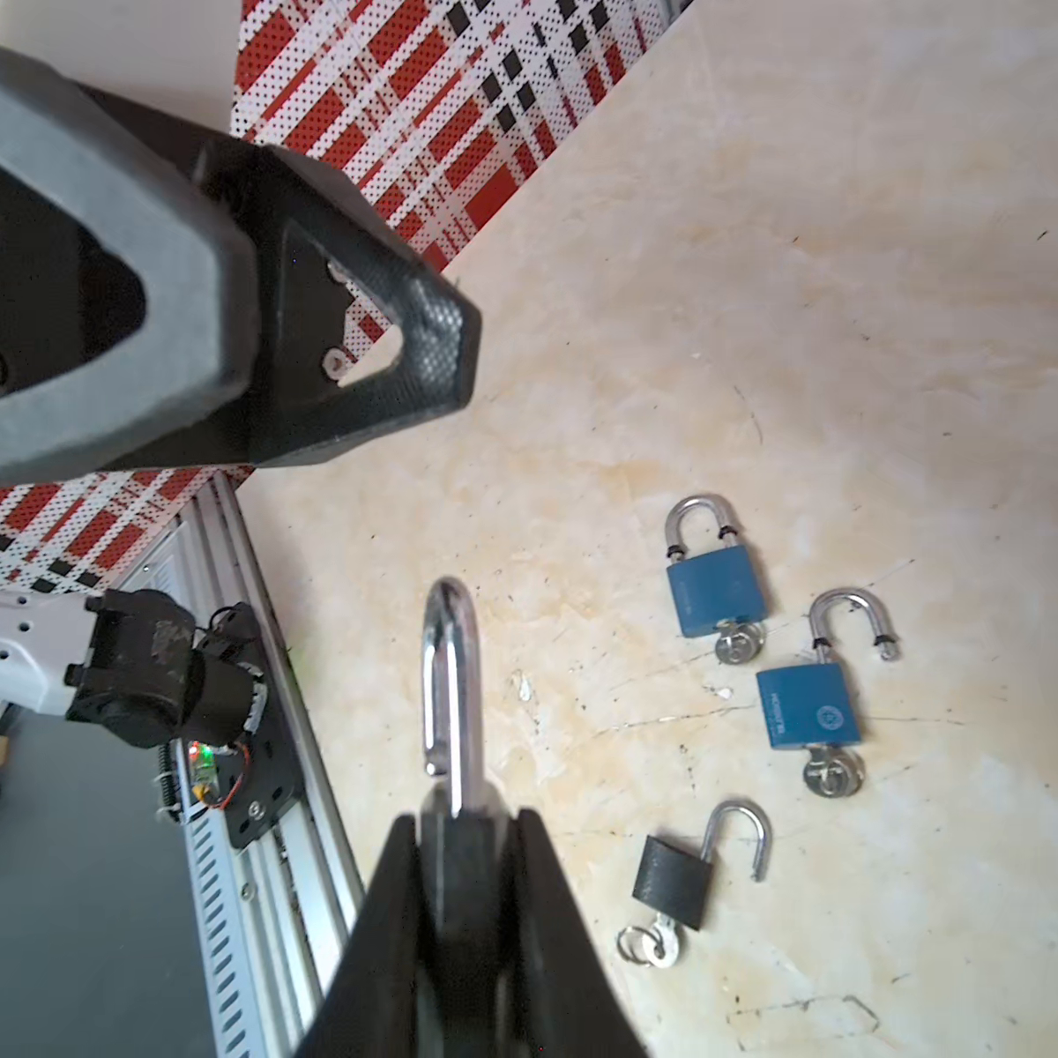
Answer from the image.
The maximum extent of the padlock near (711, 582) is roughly 101 millimetres.
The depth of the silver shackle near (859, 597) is 296 millimetres.
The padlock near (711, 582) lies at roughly 328 millimetres from the camera.
